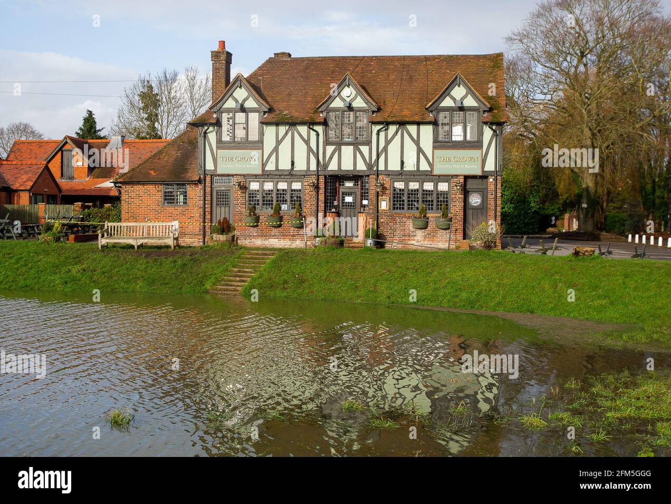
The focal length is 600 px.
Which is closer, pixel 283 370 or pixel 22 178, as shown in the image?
pixel 283 370

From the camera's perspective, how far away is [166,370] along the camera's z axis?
11.2m

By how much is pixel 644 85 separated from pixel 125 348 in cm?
3745

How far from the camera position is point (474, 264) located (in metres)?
21.2

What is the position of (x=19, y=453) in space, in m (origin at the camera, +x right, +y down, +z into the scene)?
(-3.90, 2.49, 7.36)

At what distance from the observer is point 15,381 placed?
10232mm

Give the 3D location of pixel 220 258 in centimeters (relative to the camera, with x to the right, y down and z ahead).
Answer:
(-464, 27, 2401)

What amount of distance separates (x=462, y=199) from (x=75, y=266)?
16.3 metres

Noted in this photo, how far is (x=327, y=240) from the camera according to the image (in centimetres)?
2484

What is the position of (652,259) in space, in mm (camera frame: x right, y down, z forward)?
(12087, 271, 22725)

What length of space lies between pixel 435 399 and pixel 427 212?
57.6 feet

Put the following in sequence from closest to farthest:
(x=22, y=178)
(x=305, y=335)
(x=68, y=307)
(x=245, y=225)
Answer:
(x=305, y=335), (x=68, y=307), (x=245, y=225), (x=22, y=178)

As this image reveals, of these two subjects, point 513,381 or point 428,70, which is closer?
point 513,381

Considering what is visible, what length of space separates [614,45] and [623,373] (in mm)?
32183

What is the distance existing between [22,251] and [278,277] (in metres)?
11.5

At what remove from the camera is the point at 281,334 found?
1444 centimetres

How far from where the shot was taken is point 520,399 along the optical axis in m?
9.70

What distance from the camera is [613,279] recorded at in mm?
18703

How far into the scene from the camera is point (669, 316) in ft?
53.0

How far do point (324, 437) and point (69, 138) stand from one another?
135 ft

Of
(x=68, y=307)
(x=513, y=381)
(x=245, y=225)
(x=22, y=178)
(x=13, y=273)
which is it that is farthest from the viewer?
(x=22, y=178)

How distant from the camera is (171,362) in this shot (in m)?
11.7

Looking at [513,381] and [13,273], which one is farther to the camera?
[13,273]
